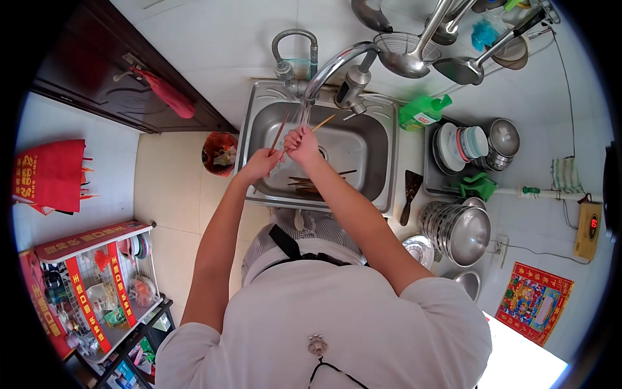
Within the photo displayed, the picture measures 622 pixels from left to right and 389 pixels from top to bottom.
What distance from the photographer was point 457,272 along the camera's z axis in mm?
658

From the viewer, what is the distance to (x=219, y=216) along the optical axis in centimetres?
35.0

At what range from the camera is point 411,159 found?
686 millimetres

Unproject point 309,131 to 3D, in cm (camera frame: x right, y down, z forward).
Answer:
(-1.9, -15.8, 49.8)

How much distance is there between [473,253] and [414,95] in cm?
54.3

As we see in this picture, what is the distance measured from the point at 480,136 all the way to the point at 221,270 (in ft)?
2.927

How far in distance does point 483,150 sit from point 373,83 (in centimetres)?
48.6

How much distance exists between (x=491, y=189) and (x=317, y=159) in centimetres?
82.7

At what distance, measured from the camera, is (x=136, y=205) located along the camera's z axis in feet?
4.109

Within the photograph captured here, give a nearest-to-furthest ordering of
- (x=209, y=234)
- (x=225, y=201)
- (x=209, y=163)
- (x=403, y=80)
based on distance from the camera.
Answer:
1. (x=209, y=234)
2. (x=225, y=201)
3. (x=403, y=80)
4. (x=209, y=163)

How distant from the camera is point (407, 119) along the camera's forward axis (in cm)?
62.0

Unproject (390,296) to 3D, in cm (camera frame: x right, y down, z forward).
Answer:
(8.9, 12.6, 20.5)

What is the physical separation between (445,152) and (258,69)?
2.355 feet

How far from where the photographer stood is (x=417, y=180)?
0.699 metres

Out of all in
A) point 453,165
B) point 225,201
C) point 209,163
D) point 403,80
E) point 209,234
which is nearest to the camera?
point 209,234

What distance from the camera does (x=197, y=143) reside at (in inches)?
49.92

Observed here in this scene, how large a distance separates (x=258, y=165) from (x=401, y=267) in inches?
13.34

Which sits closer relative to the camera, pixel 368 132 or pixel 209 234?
pixel 209 234

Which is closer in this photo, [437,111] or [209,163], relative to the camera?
[437,111]

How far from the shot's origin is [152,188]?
1.260 m

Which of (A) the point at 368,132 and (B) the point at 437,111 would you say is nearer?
(B) the point at 437,111

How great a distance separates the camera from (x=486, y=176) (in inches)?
26.79

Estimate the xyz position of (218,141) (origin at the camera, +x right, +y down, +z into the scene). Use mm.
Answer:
(-622, -325, 1125)
